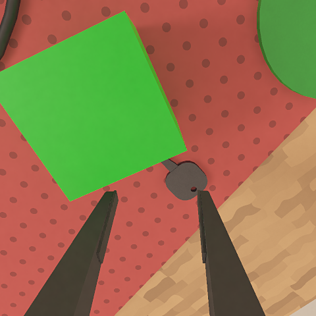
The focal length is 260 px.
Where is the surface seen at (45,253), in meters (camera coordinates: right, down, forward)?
(-0.079, 0.067, 0.186)

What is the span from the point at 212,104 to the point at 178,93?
2.1 centimetres

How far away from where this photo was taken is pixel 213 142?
15.8 centimetres

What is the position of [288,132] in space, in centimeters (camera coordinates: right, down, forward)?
(8.2, -1.6, 15.5)

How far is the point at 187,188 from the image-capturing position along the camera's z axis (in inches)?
6.52

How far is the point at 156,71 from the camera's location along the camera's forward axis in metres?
0.142

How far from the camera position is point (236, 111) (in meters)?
0.150

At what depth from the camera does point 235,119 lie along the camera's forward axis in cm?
15.2

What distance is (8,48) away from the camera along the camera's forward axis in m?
0.137

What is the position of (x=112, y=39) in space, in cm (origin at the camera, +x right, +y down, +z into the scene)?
(-1.5, -4.0, 8.7)

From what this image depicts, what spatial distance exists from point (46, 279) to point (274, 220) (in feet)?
0.570

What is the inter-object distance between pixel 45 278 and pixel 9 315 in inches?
1.93

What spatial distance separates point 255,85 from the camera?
14.5 centimetres

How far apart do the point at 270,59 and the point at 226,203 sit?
0.096 metres

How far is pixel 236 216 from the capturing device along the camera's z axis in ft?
0.592

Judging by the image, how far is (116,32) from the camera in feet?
0.284
